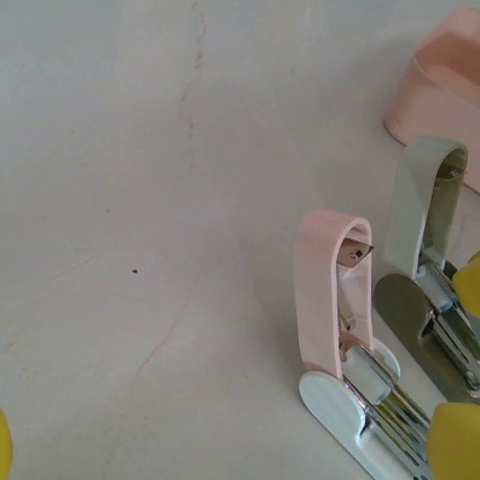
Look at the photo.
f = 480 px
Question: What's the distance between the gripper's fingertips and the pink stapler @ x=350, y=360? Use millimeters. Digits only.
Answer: 85

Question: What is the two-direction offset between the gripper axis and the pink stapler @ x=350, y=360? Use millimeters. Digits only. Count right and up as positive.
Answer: [46, -33]

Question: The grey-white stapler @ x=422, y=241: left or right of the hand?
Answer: right

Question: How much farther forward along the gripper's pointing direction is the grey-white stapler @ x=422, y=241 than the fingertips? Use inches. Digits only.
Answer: 3.9

